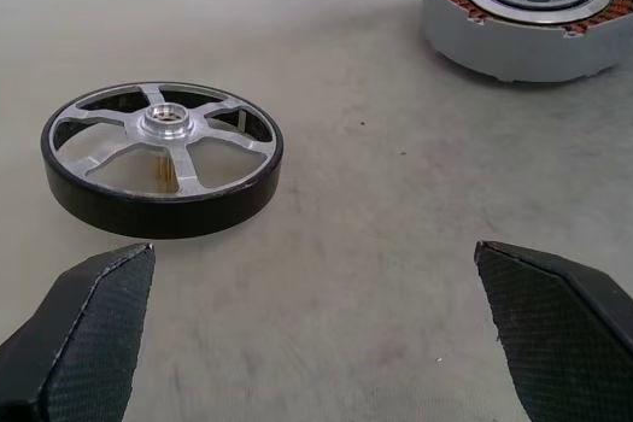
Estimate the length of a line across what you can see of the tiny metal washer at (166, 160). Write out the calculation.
True size ≈ 7.3 cm
Edge pixels: (45, 160), (280, 160)
Size in pixels = 280 - 45 = 235 px
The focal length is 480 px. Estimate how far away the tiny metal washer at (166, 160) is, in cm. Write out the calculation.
Distance = focal length × true size / size in pixels = 480 × 7.3 / 235 = 14.9 cm
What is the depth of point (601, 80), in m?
0.200
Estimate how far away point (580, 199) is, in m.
0.160
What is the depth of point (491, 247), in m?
0.095
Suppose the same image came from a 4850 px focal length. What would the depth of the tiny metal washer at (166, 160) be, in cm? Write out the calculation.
Distance = focal length × true size / size in pixels = 4850 × 7.3 / 235 = 150.7 cm
